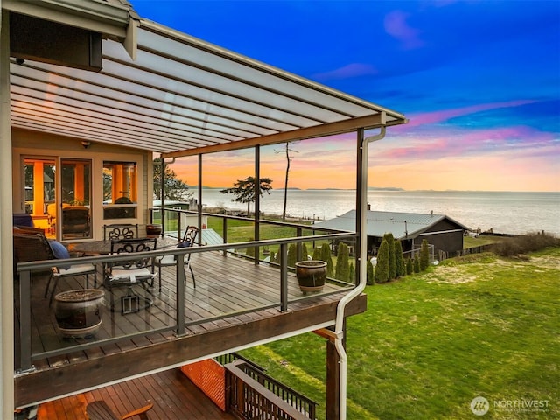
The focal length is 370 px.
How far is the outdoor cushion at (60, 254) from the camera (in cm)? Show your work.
Opposite edges: (55, 239), (67, 269)
True size ≈ 41.5 cm
Apparent size = √((67 - 55)² + (269 - 239)²) = 32 px
Depth = focal length · true size / apparent size = 370 · 41.5 / 32 = 479.8 cm
